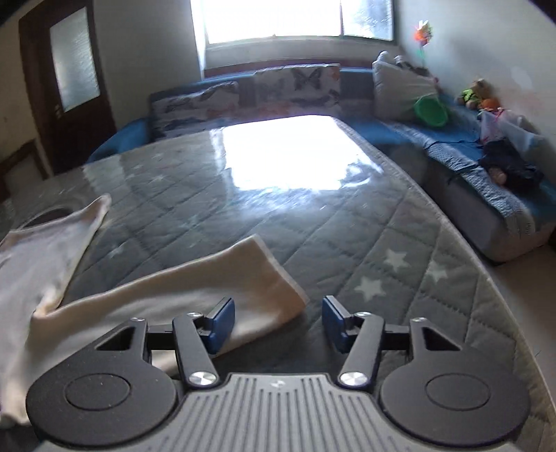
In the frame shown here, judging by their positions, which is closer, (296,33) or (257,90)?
(257,90)

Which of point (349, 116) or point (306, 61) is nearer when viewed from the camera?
point (349, 116)

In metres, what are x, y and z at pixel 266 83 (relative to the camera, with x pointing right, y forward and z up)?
(-0.082, 1.517, 1.081)

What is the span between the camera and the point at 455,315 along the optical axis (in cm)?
15.0

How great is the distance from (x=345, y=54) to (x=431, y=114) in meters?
1.240

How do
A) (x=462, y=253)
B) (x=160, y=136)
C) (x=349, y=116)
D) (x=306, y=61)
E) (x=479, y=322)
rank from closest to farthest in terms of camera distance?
(x=479, y=322) < (x=462, y=253) < (x=160, y=136) < (x=349, y=116) < (x=306, y=61)

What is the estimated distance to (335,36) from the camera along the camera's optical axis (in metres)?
2.010

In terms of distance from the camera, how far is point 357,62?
6.808ft

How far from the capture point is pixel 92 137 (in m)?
1.752

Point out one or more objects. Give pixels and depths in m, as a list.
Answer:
- worktop [399,277]: 0.184 m

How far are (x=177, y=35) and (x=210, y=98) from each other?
648 mm

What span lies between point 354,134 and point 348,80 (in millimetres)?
1590

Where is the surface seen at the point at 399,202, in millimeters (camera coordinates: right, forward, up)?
(132, 258, 43)

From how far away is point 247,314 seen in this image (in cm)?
16.7

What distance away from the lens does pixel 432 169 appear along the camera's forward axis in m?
1.273

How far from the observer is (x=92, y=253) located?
0.779 ft

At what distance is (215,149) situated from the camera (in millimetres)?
425

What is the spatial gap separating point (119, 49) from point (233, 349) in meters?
2.221
